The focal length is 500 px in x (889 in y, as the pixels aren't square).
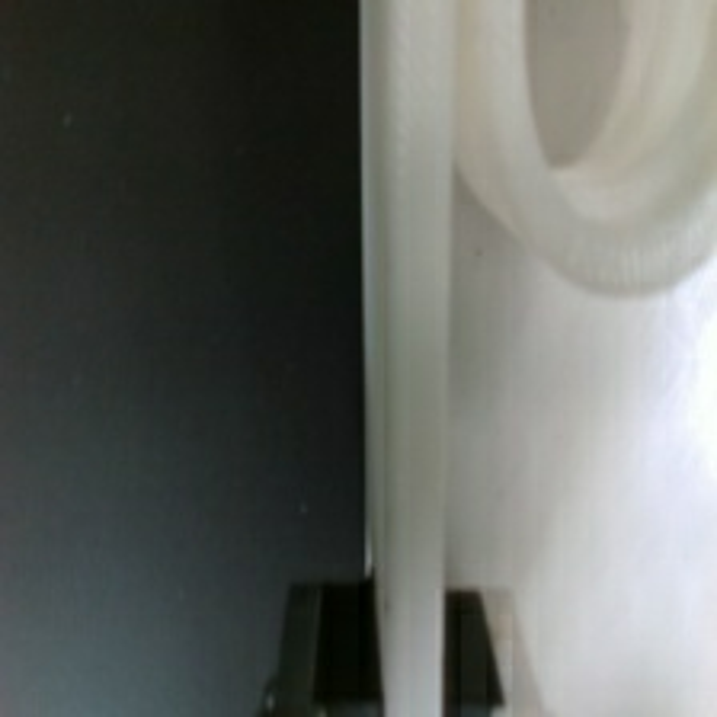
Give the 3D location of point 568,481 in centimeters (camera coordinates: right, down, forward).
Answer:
(3.3, 1.2, 8.3)

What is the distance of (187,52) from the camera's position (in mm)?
82

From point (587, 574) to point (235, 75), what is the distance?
75 mm

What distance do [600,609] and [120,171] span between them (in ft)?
0.296

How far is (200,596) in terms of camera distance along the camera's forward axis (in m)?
0.097

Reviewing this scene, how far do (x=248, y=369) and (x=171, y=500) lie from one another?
20mm

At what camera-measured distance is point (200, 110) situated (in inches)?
3.29

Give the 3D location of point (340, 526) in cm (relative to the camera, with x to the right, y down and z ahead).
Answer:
(-0.4, 1.9, 9.6)

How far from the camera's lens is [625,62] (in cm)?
7.2

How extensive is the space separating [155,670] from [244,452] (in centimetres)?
3.1

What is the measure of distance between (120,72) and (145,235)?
0.049 ft

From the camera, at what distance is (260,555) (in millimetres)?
97

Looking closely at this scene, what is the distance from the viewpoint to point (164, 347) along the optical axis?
89 millimetres

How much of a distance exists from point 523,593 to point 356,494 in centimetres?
3.0

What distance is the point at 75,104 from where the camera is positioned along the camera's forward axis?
8.2 centimetres

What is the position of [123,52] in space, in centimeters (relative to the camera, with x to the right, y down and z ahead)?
(-3.9, -2.7, 8.2)

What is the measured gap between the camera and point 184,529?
3.74 inches

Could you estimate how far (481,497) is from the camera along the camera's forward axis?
83mm
